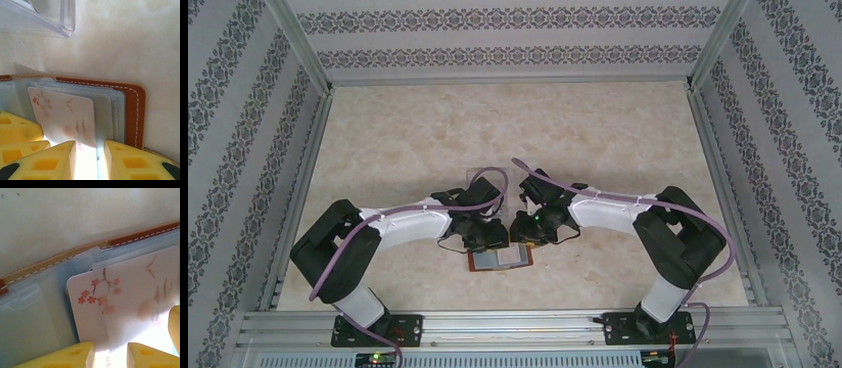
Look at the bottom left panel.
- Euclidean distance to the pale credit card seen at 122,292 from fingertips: 3 centimeters
